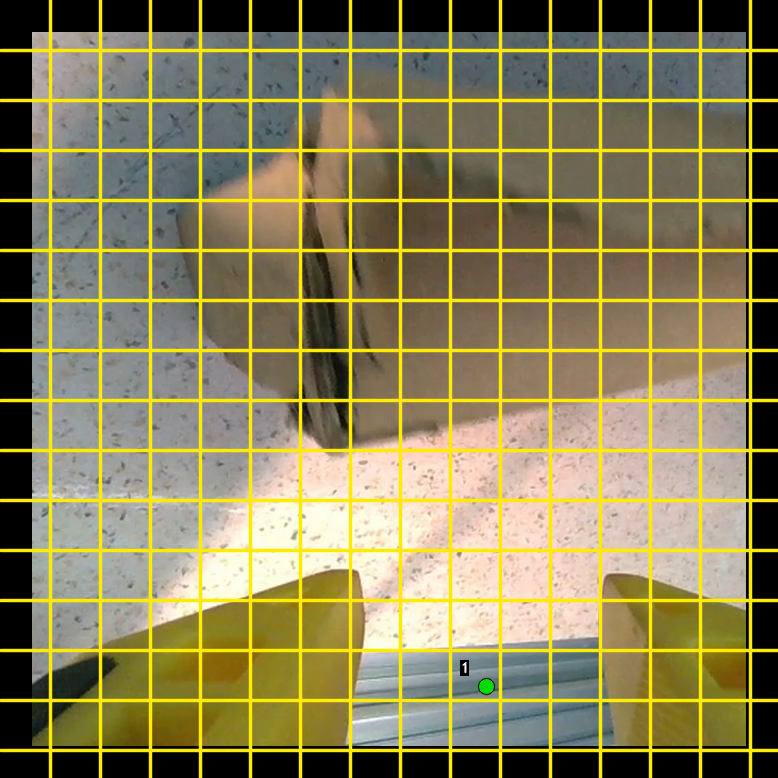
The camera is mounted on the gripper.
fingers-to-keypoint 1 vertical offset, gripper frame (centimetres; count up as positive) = -28
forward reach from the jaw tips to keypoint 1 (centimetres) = 18
